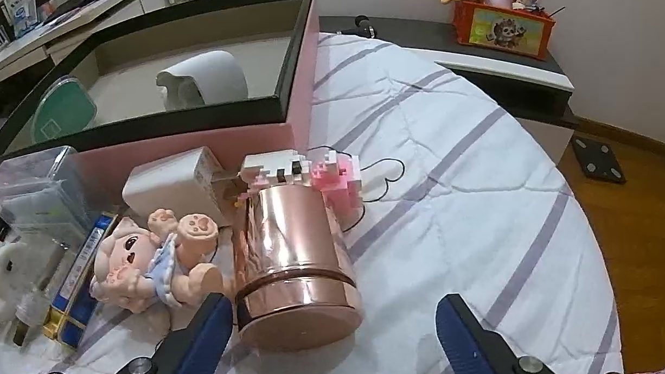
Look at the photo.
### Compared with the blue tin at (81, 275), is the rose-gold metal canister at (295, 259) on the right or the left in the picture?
right

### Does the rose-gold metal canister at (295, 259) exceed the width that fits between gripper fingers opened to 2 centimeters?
yes

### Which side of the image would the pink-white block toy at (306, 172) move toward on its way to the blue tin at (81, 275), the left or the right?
left

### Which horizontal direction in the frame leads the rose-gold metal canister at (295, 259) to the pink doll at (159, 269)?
left

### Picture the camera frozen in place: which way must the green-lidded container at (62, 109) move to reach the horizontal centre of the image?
right

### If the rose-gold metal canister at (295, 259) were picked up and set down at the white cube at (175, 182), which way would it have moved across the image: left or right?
left

